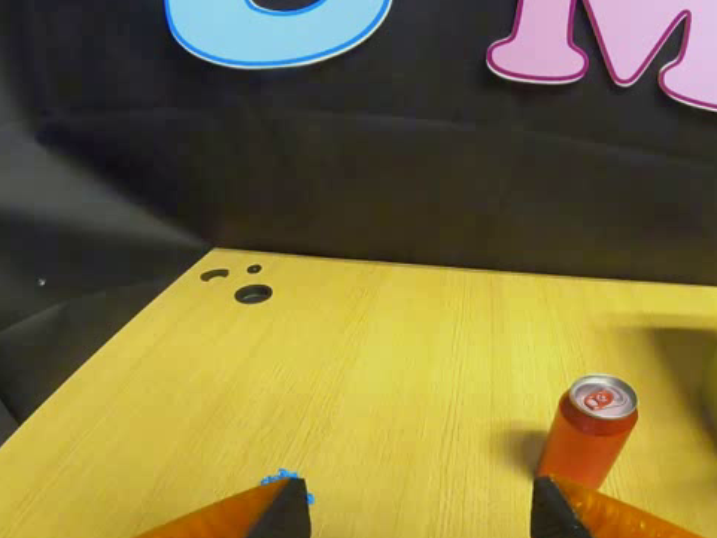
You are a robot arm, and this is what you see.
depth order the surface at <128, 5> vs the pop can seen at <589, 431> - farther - The surface at <128, 5>.
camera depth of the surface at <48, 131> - 61 cm.
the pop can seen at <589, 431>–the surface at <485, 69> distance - 44 cm.
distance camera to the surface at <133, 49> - 53 cm.
